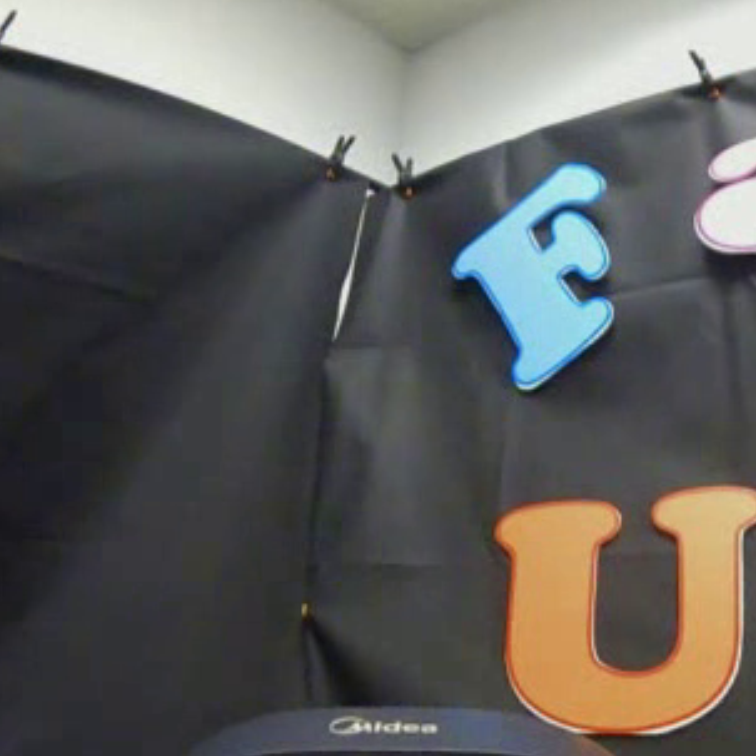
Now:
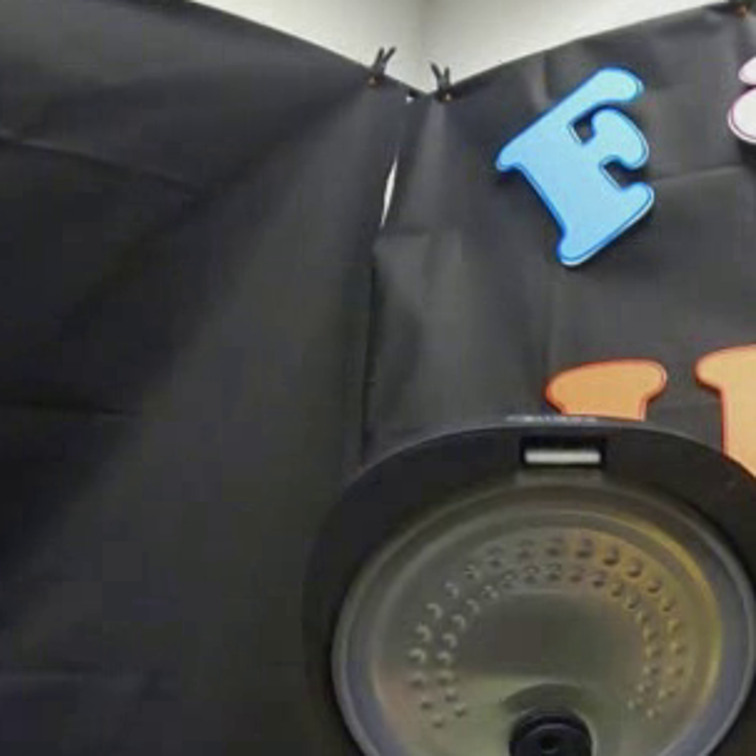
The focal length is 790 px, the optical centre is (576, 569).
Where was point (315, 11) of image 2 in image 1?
[276, 92]
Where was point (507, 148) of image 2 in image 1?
[464, 254]
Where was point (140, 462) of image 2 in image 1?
[74, 594]
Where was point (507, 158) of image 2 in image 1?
[463, 265]
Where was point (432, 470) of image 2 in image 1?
out of view
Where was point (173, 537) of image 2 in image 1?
[108, 672]
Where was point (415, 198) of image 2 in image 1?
[370, 307]
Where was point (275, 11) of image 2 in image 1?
[230, 93]
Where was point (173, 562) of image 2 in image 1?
[108, 698]
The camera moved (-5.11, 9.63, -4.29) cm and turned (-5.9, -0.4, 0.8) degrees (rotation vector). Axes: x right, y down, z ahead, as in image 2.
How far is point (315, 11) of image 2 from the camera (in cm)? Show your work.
In image 1: (276, 92)
Lens distortion: too large to triangulate
Depth ≈ 123.6 cm
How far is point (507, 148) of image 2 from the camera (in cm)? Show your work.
In image 1: (464, 254)
Lens distortion: too large to triangulate
Depth ≈ 99.4 cm
